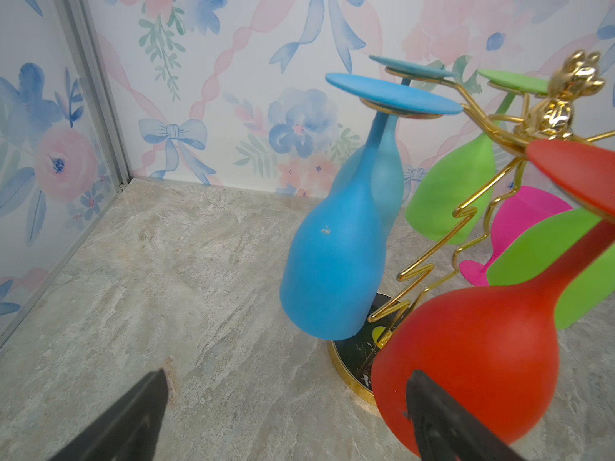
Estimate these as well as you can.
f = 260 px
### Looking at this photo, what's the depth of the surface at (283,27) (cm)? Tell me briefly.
Roughly 46.0 centimetres from the viewpoint.

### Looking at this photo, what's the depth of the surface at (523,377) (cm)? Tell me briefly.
Roughly 13.0 centimetres from the viewpoint.

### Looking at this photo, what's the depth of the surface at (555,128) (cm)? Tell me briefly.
Roughly 18.0 centimetres from the viewpoint.

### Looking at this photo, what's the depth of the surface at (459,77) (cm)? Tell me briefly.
Roughly 54.0 centimetres from the viewpoint.

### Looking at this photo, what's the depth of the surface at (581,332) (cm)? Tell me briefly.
Roughly 48.6 centimetres from the viewpoint.

